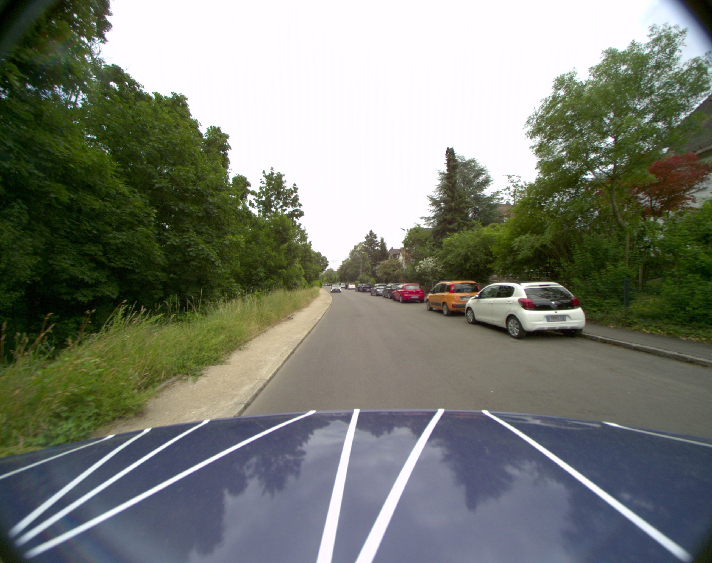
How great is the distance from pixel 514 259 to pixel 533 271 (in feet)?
3.41

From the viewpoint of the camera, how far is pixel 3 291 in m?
4.60

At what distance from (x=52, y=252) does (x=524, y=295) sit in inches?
459

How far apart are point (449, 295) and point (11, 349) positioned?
13.6 m

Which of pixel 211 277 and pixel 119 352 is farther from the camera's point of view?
pixel 211 277

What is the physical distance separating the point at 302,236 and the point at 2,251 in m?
59.1

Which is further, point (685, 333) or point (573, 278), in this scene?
point (573, 278)

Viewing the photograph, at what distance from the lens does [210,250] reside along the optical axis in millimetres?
9950

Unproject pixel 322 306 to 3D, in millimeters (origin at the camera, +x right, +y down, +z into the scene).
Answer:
(-2426, 1497, 17262)

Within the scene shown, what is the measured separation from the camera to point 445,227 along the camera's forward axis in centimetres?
2582

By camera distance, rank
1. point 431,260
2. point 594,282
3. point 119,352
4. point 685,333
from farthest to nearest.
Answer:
point 431,260 > point 594,282 > point 685,333 > point 119,352

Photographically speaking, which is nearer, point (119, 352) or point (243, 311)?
point (119, 352)

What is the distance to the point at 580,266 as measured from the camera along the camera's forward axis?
890 cm

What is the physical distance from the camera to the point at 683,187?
37.5 feet

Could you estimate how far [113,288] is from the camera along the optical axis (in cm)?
764

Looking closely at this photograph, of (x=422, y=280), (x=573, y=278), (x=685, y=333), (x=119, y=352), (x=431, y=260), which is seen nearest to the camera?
(x=119, y=352)

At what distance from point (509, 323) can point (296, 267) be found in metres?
22.5

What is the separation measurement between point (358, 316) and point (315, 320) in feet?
7.73

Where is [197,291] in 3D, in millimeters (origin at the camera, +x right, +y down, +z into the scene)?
(-6505, 282, 10182)

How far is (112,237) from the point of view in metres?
7.20

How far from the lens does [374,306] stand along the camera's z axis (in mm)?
17313

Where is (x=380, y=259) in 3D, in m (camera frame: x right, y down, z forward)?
(4.08, -4.37, 43.81)

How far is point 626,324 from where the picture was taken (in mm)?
6732
